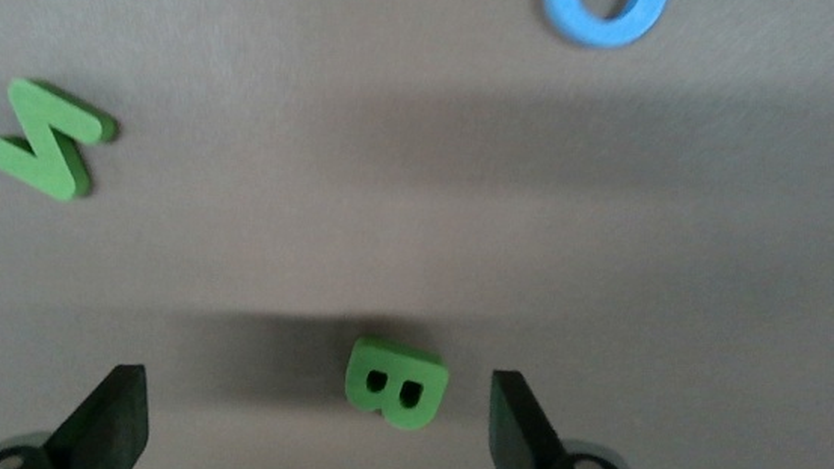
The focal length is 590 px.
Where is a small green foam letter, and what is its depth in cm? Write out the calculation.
Pixel: (44, 159)
Endpoints: (26, 183), (69, 96)
Apparent size = √((69 - 26)² + (183 - 96)²) = 97 px
Physical size ≈ 3.1 cm
Distance from the camera = focal length · physical size / apparent size = 590 · 3.1 / 97 = 18.9 cm
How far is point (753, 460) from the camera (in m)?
0.194
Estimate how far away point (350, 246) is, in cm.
18.8
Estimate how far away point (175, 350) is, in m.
0.196
